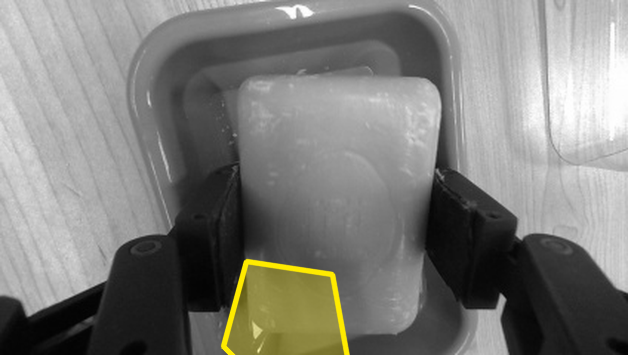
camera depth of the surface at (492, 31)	0.131m
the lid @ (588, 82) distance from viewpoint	0.143m
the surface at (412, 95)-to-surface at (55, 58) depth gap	0.035m
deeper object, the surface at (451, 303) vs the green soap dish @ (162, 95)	the surface at (451, 303)
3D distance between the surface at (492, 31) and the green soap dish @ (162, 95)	0.128m
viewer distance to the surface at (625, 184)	0.159m
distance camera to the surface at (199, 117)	0.096m
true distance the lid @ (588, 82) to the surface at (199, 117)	0.166m
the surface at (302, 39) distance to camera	0.094m
